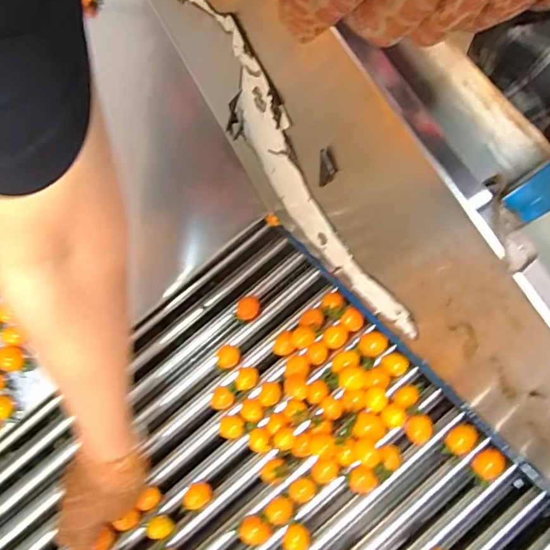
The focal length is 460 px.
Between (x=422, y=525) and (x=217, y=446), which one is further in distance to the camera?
(x=217, y=446)

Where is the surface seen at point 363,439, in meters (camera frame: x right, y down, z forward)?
(0.088, 0.165, 0.451)

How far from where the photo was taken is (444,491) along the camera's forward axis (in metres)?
0.438

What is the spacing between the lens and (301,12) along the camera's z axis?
0.544ft

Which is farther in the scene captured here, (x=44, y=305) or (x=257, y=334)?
(x=257, y=334)

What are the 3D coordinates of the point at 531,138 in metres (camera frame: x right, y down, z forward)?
(0.188, -0.100, 0.350)

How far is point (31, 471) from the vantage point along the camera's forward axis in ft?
1.705

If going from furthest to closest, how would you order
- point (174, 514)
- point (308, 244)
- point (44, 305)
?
point (308, 244) → point (174, 514) → point (44, 305)

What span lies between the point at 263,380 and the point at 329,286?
0.441 feet

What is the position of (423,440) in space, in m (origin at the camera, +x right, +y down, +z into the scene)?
(0.146, 0.164, 0.450)

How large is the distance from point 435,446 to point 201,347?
27.7cm

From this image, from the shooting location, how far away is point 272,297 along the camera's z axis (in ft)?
1.818

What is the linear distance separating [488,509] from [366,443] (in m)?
0.124

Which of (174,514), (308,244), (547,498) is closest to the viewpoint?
(547,498)

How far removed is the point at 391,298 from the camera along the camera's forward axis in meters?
0.443

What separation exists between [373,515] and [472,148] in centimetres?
35.6

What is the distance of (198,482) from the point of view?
480 mm

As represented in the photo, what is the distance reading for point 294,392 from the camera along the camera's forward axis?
0.475 metres

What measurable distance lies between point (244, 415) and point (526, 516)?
281 mm

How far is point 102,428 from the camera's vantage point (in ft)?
1.087

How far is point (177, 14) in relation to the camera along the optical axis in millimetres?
496

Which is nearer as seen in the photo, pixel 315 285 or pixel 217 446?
pixel 217 446

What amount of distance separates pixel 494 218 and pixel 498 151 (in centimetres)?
8.2
